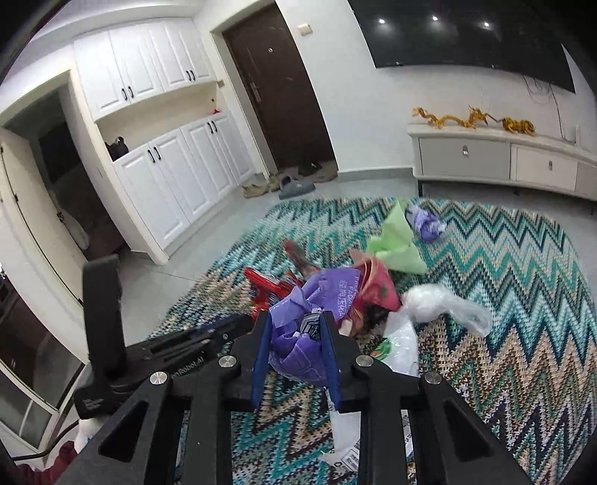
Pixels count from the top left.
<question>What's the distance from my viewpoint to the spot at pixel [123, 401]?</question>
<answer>0.088 m.</answer>
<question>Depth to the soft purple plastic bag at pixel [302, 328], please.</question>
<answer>0.119 m.</answer>
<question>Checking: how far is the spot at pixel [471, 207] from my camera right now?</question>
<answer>0.274 m.</answer>
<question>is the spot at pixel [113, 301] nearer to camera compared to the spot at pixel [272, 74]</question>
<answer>Yes.</answer>
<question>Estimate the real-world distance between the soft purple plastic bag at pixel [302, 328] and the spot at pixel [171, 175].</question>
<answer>1.980 m.</answer>
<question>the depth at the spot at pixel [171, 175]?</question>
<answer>1.631 m.</answer>
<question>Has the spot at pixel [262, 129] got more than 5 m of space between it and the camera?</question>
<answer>No.</answer>
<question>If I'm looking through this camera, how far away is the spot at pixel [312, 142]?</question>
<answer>2.183 m.</answer>
